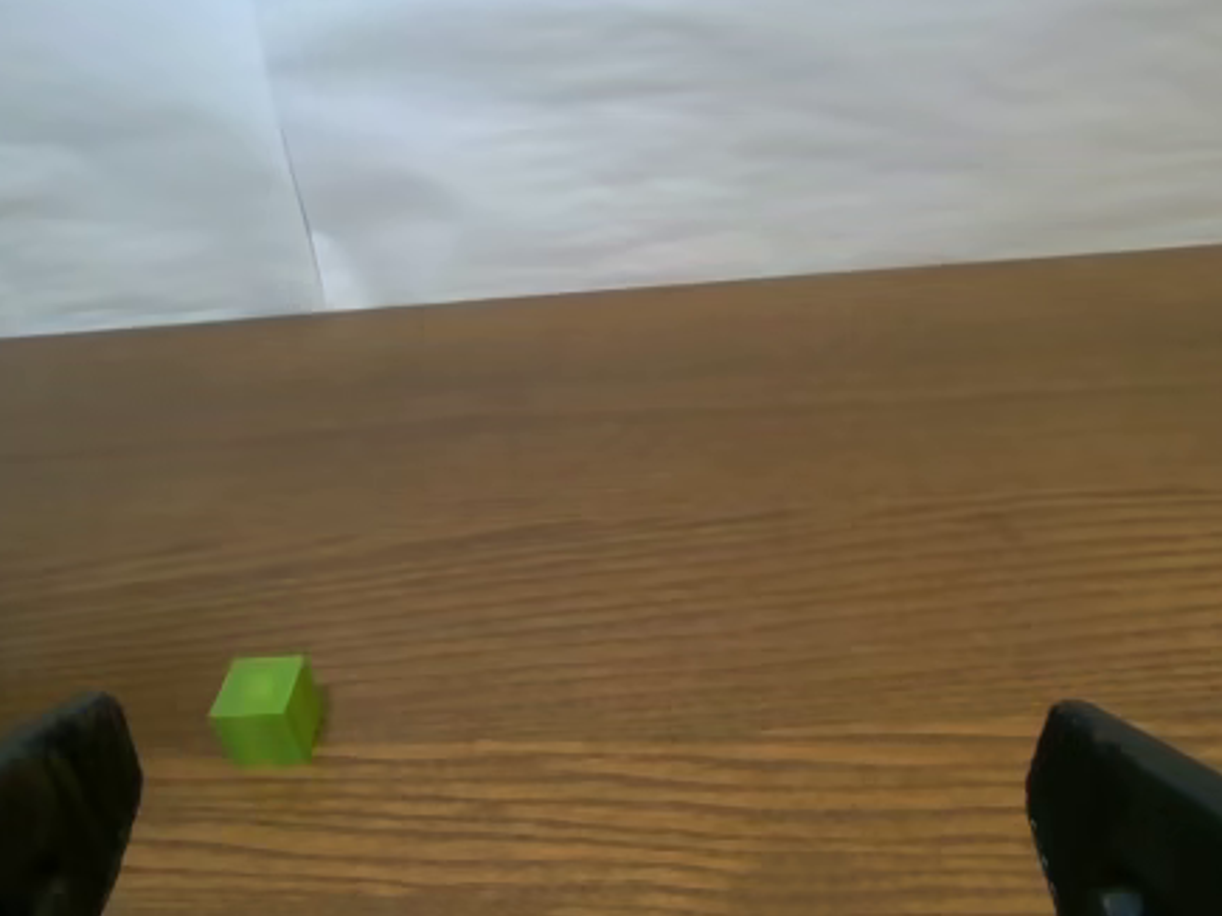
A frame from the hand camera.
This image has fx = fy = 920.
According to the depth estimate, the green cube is 30.4 cm from the camera.
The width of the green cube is 3.6 cm.
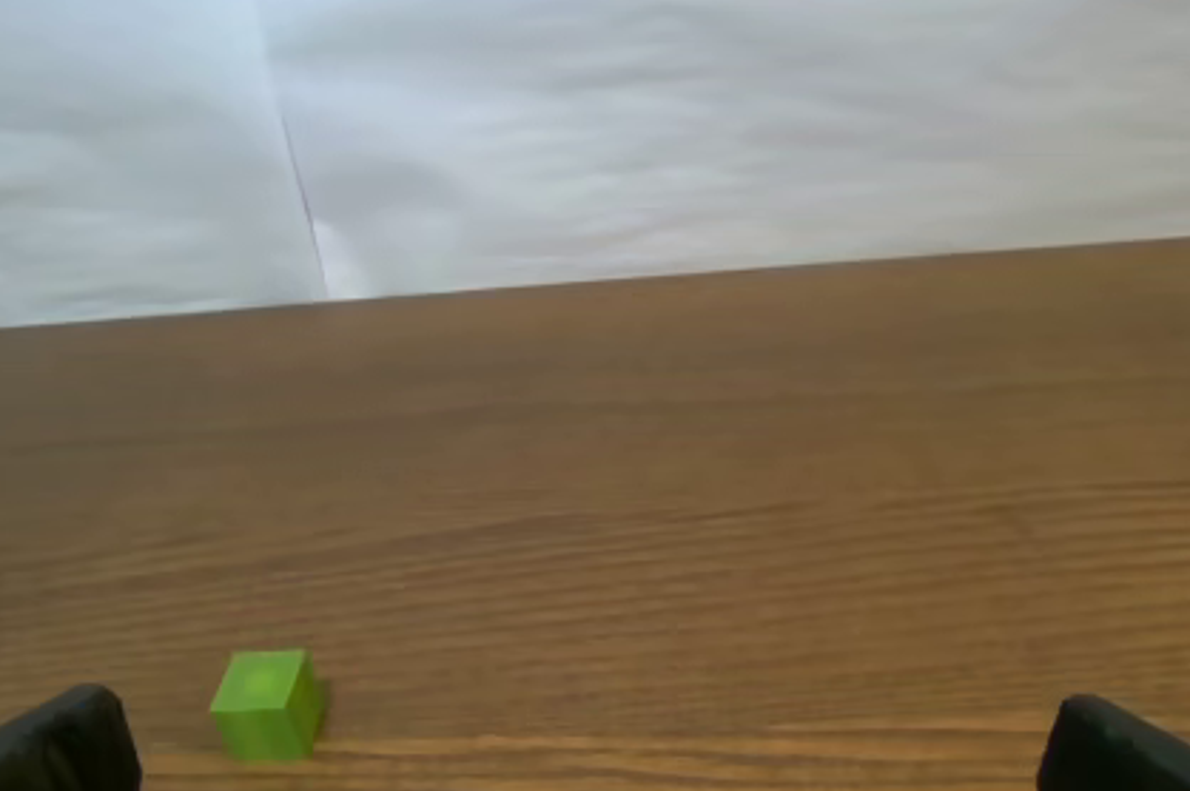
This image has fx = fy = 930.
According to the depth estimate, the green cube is 30.4 cm from the camera.
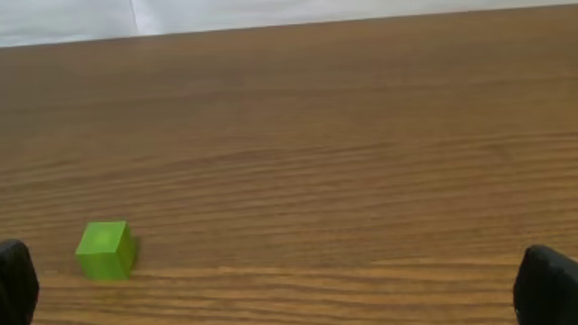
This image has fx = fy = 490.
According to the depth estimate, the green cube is 30.5 cm from the camera.
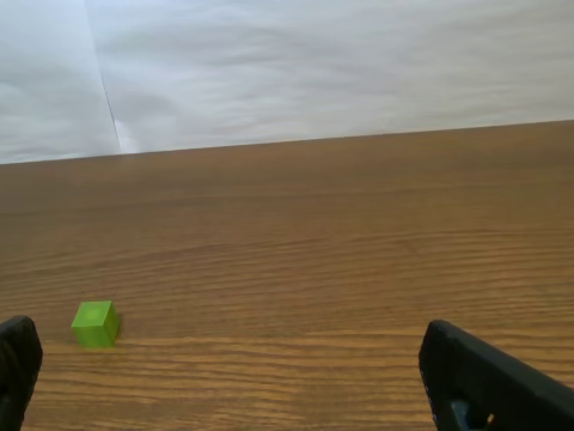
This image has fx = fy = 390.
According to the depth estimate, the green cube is 30.4 cm from the camera.
